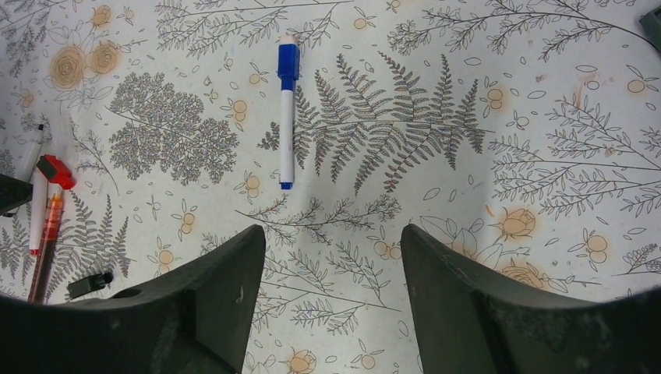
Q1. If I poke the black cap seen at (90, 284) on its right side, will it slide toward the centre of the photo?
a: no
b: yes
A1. a

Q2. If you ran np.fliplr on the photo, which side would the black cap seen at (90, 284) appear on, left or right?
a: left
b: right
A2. b

